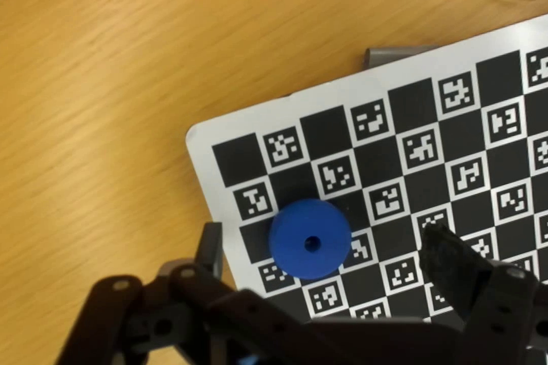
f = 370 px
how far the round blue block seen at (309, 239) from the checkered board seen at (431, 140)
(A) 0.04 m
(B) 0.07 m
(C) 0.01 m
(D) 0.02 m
(B) 0.07 m

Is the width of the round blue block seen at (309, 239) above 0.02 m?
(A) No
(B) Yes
(B) Yes

